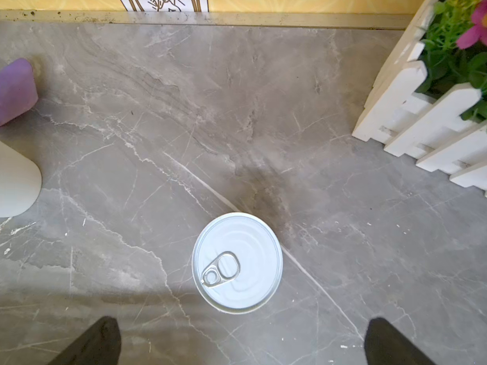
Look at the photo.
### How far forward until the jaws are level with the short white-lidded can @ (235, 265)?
11 centimeters

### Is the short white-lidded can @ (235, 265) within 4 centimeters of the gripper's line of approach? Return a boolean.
False

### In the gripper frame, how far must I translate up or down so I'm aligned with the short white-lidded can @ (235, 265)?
7 centimeters down

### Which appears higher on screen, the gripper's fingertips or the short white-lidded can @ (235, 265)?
The short white-lidded can @ (235, 265)

